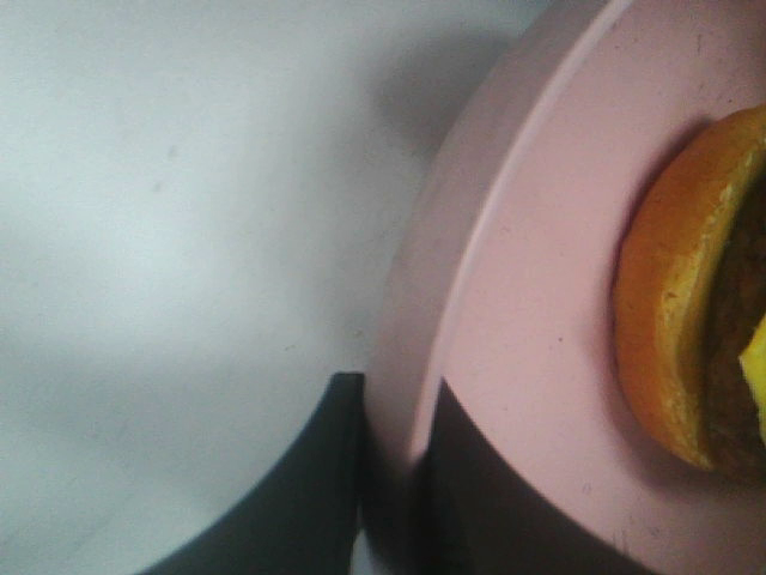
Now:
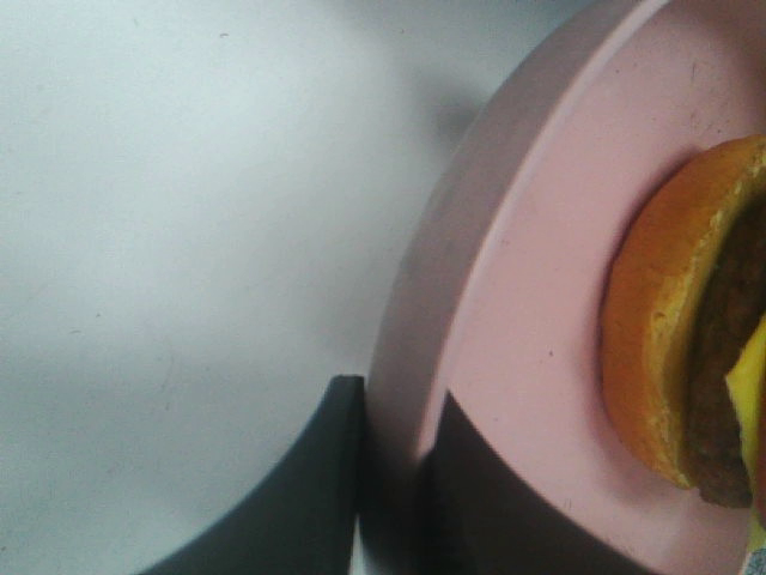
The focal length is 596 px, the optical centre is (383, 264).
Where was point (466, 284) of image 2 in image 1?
moved
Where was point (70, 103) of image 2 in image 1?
out of view
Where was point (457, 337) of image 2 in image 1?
moved
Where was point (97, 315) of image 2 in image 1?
out of view
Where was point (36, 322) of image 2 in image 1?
out of view
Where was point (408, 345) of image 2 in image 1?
moved
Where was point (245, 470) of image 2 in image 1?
out of view
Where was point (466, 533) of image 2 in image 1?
on the gripper
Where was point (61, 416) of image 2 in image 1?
out of view
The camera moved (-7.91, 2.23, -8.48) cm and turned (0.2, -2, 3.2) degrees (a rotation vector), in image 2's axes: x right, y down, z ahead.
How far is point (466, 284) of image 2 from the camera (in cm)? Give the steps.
Match in image 1: it moved, so can't triangulate
Estimated depth ≈ 8.6 cm
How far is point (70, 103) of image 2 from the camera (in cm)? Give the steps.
Match in image 1: out of view, so can't triangulate
Estimated depth ≈ 16.5 cm
